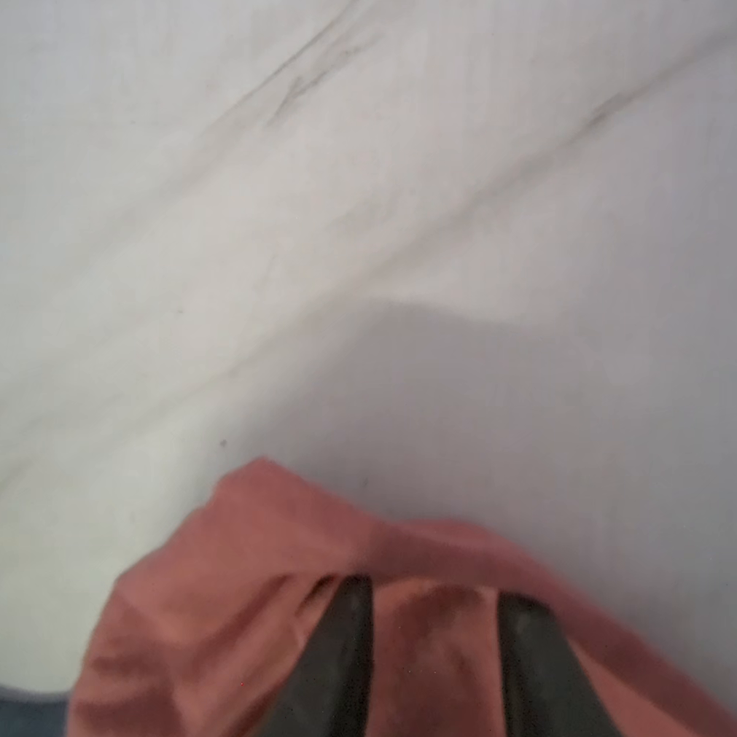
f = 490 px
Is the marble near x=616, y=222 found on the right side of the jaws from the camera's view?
yes
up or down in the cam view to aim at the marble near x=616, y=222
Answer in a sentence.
The gripper, to aim squarely at the marble near x=616, y=222, must move in the image up.
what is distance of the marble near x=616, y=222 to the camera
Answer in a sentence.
Looking through the camera, the marble near x=616, y=222 is about 98 mm away.
